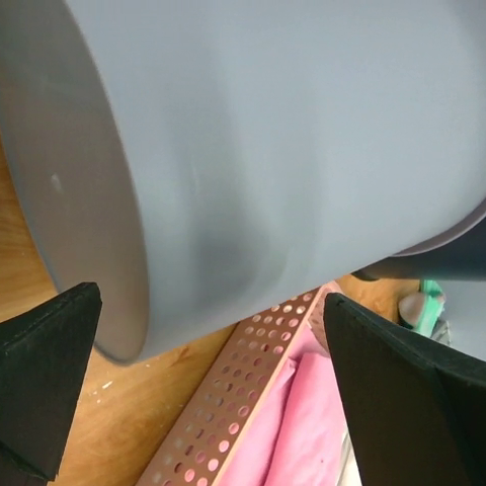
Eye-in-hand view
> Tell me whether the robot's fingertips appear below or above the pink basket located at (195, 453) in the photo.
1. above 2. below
1
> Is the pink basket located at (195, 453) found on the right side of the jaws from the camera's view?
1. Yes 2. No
2
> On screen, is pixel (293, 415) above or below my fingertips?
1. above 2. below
2
